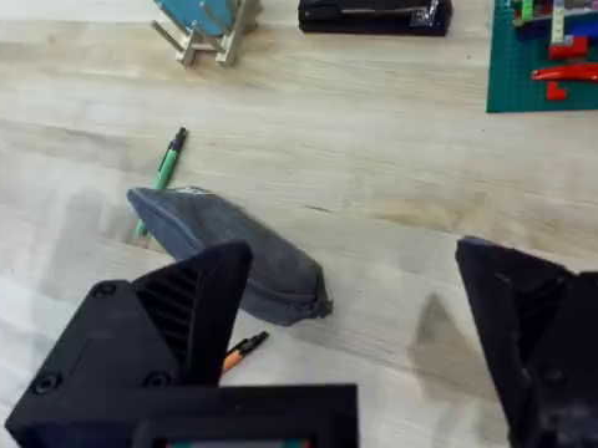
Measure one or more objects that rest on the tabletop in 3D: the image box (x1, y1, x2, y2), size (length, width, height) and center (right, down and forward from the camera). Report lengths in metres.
dark gray pencil case: [127, 188, 331, 326]; [0.207, 0.074, 0.096]; [-0.065, 0.025, 0.470] m

